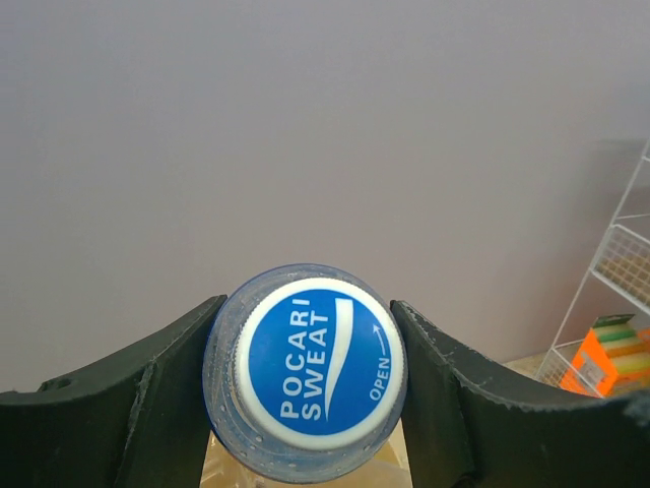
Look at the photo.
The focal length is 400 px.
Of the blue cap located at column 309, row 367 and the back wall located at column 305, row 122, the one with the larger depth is the back wall.
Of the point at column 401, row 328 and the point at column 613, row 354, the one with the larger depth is the point at column 613, row 354.
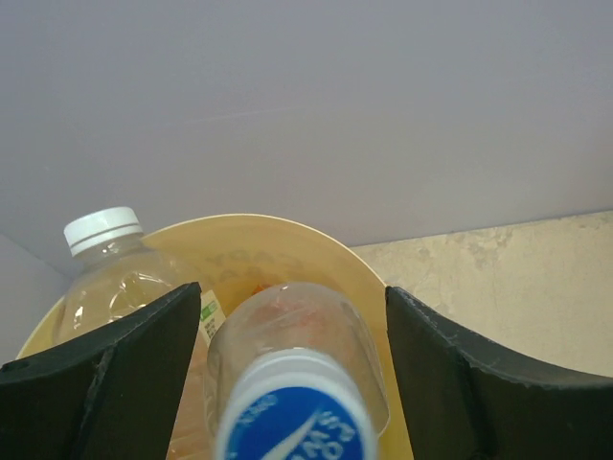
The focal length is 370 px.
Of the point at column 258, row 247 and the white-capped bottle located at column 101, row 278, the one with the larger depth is the point at column 258, row 247.
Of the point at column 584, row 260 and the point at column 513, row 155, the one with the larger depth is the point at column 584, row 260.
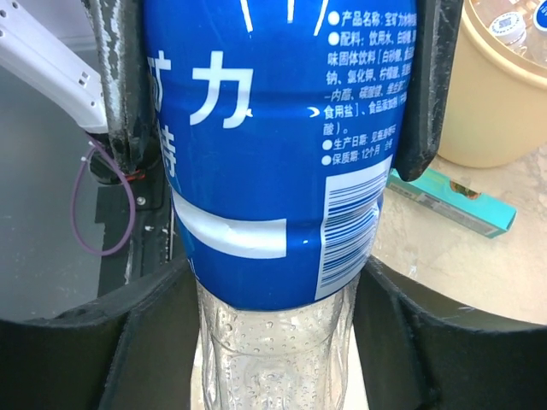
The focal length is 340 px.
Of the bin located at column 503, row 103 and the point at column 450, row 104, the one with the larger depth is the point at column 450, row 104.
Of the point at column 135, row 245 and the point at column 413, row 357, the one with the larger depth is the point at column 135, row 245.
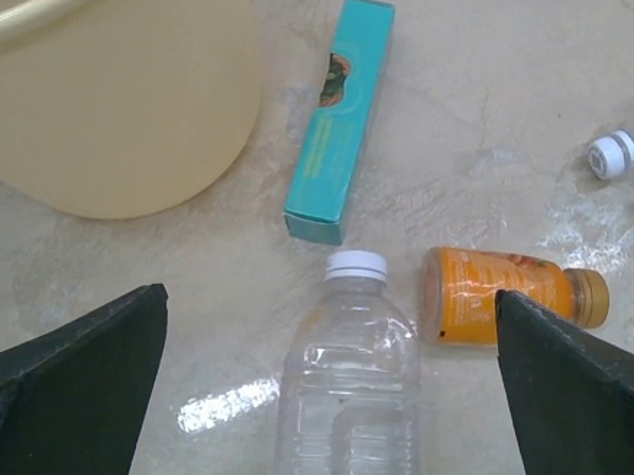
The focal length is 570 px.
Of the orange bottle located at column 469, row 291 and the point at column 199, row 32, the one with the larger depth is the orange bottle located at column 469, row 291.
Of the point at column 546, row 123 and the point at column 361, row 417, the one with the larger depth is the point at column 546, row 123.
